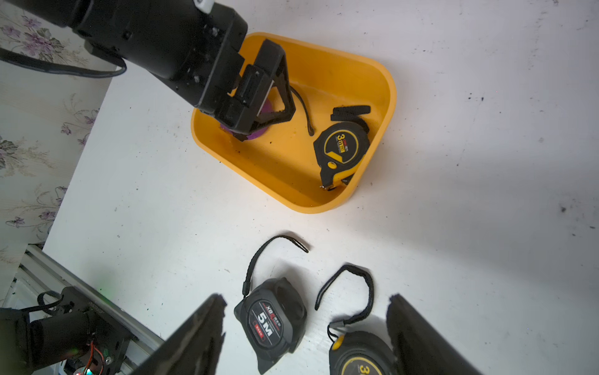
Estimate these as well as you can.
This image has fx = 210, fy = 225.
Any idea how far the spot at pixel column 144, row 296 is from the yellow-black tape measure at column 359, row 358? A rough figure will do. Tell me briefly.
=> That's roughly 34 centimetres.
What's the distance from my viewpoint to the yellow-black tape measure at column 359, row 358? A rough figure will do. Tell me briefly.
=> Close to 18 centimetres.
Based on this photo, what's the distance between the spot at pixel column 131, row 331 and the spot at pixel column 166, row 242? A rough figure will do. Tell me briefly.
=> 13 centimetres or so.
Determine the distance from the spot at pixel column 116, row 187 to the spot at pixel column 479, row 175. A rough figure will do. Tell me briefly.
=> ~59 centimetres
